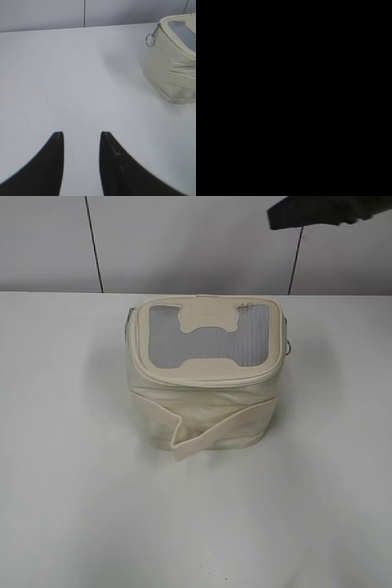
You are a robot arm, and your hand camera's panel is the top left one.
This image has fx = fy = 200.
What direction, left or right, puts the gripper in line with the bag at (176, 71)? Right.
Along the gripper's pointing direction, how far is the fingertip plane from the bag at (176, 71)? About 11.4 inches.
